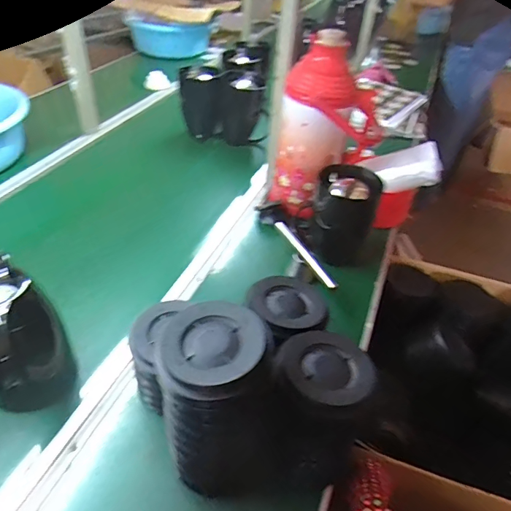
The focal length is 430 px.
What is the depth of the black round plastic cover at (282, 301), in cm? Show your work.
Edges: (246, 296), (328, 312)
Real size ≈ 12.0 cm
Size in the image = sqrt((328 - 246)^2 + (312 - 296)^2) = 84 px
Distance from the camera = focal length * real size / size in the image = 430 * 12.0 / 84 = 61.4 cm
